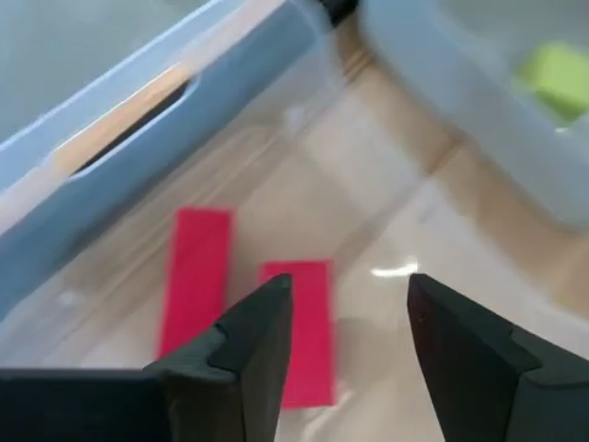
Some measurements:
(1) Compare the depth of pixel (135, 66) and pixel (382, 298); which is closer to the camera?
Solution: Pixel (135, 66)
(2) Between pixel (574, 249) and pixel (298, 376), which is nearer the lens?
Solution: Pixel (298, 376)
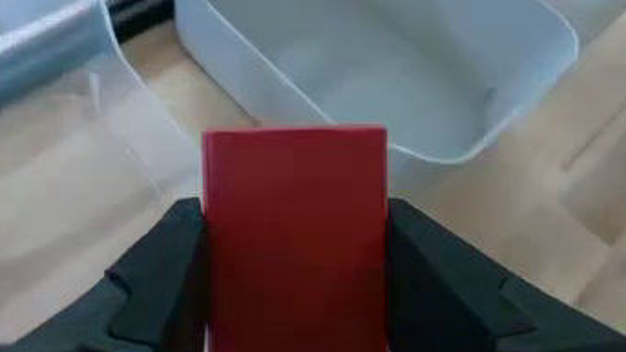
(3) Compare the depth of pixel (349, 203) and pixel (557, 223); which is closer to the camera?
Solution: Pixel (349, 203)
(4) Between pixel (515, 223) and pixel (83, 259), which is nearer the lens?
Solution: Pixel (83, 259)
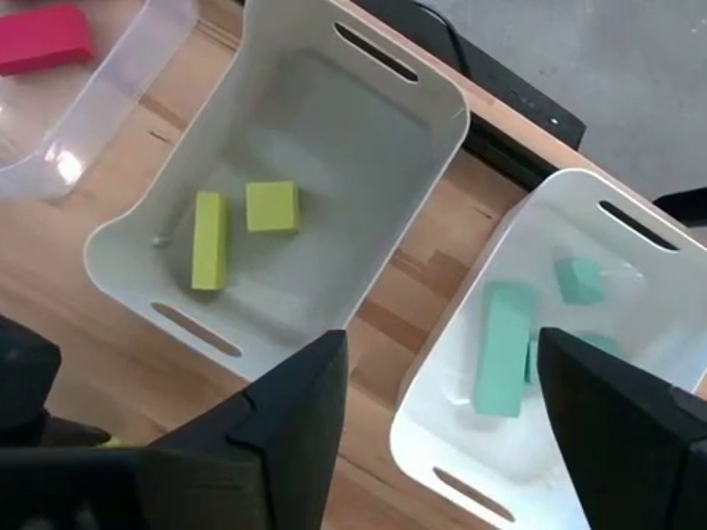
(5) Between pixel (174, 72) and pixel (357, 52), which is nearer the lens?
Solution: Pixel (357, 52)
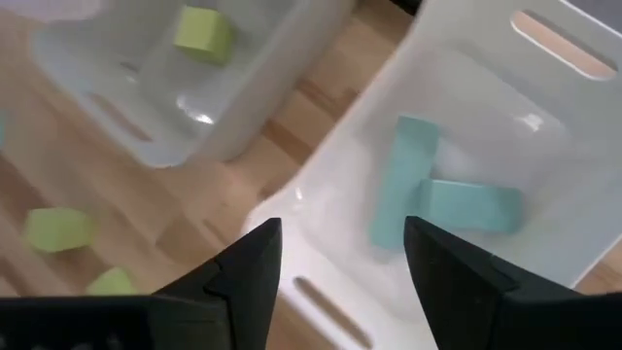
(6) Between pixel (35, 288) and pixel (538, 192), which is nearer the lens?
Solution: Pixel (538, 192)
